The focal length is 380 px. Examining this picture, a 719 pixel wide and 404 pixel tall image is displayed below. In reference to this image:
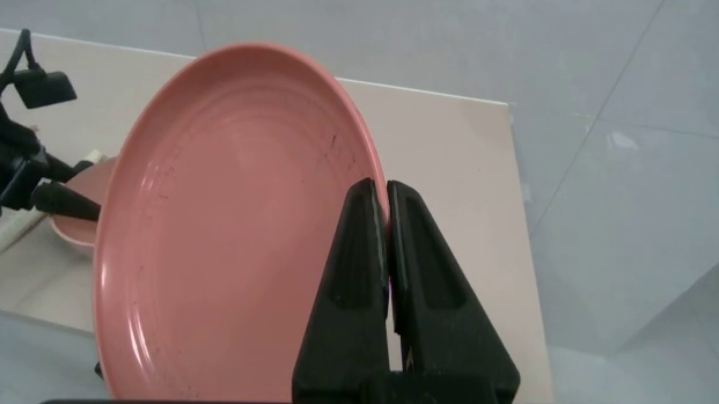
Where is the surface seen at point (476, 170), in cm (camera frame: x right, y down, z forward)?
(19.5, -5.2, 63.6)

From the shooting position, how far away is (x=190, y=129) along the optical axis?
19.3 centimetres

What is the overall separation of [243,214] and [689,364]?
1.705 metres

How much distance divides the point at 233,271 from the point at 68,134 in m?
0.630

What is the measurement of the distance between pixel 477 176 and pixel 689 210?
0.561 metres

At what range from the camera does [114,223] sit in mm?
200

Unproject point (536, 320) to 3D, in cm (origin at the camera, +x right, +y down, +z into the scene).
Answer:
(20.2, 13.5, 43.5)

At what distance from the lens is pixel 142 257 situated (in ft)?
0.650

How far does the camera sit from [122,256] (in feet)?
0.651

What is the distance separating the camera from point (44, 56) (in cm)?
82.6

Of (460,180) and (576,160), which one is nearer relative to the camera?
(460,180)

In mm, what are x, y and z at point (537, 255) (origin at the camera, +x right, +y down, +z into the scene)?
(467, 139, 999)

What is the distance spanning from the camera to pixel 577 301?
1.109 metres

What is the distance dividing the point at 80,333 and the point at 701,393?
5.525ft

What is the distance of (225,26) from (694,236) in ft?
3.699

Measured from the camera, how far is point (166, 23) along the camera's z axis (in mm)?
780

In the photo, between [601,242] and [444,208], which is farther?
[601,242]

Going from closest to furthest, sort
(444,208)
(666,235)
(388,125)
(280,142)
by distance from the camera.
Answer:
(280,142), (444,208), (388,125), (666,235)

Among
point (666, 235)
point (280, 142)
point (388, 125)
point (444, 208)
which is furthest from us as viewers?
point (666, 235)

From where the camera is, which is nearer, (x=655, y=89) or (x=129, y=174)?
(x=129, y=174)

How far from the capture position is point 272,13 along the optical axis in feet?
2.368

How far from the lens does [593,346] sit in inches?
49.08

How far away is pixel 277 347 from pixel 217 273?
49 millimetres
